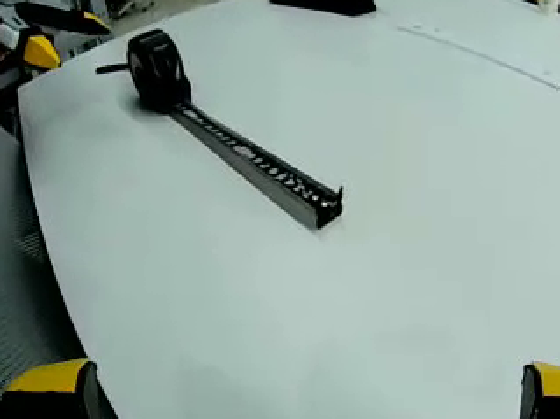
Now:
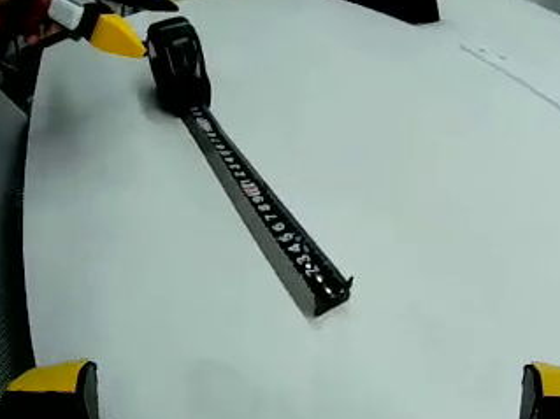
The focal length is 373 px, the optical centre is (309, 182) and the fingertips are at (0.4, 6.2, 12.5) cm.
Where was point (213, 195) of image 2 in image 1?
[209, 169]
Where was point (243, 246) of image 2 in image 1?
[243, 199]
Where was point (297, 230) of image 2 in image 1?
[289, 170]
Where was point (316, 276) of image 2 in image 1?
[312, 196]
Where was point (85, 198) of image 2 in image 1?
[91, 193]
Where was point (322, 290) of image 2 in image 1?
[319, 204]
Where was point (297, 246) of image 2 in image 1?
[292, 180]
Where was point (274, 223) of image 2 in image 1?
[269, 169]
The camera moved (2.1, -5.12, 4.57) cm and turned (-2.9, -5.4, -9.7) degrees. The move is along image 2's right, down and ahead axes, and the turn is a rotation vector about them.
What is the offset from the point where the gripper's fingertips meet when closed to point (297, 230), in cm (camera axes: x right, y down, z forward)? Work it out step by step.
Match in image 1: (289, 170)
Lens distortion: small
With the camera's turn undone = (289, 170) rotated by (2.9, 5.4, 9.7) degrees = (328, 151)
Parallax in y = 151 - 230 = -79 px
Pixels from centre = 151 - 182 = -31 px
Depth = (focal length * move down - pixels from centre * move ahead) / parallax = (373 * (-5.12) - (-31) * 4.57) / (-79) = (-1909.76 - (-141.67)) / (-79) = -1768.09 / (-79) = 22.4 cm
Right of the camera = (x - centre x) * depth / focal length = (297 - 309) * 22.4 / 373 = -0.7 cm
Down from the camera = (y - centre y) * depth / focal length = (230 - 182) * 22.4 / 373 = 2.9 cm
From the fingertips = (right, down, depth) - fingertips = (-0.7, 2.9, 22.4) - (0.4, 6.2, 12.5) = (-1.1, -3.3, 9.9) cm
Would the fingertips close on that exact spot? no
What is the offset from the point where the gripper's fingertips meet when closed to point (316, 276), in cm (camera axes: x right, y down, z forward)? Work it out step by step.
Match in image 1: (312, 196)
Lens distortion: small
With the camera's turn undone = (312, 196) rotated by (2.9, 5.4, 9.7) degrees = (346, 180)
Parallax in y = 180 - 276 = -96 px
Pixels from centre = 180 - 182 = -2 px
Depth = (focal length * move down - pixels from centre * move ahead) / parallax = (373 * (-5.12) - (-2) * 4.57) / (-96) = (-1909.76 - (-9.14)) / (-96) = -1900.62 / (-96) = 19.8 cm
Right of the camera = (x - centre x) * depth / focal length = (316 - 309) * 19.8 / 373 = 0.4 cm
Down from the camera = (y - centre y) * depth / focal length = (276 - 182) * 19.8 / 373 = 5.0 cm
From the fingertips = (right, down, depth) - fingertips = (0.4, 5.0, 19.8) - (0.4, 6.2, 12.5) = (0.0, -1.2, 7.3) cm
Would the fingertips close on that exact spot? no
